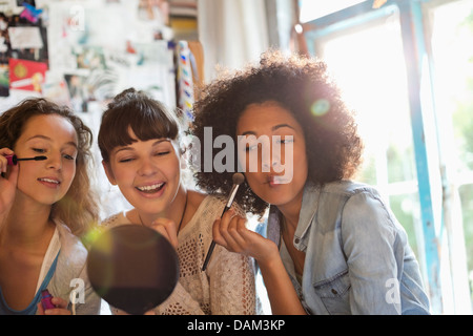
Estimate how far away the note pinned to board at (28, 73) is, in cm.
108.0
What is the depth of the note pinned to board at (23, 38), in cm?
108.7
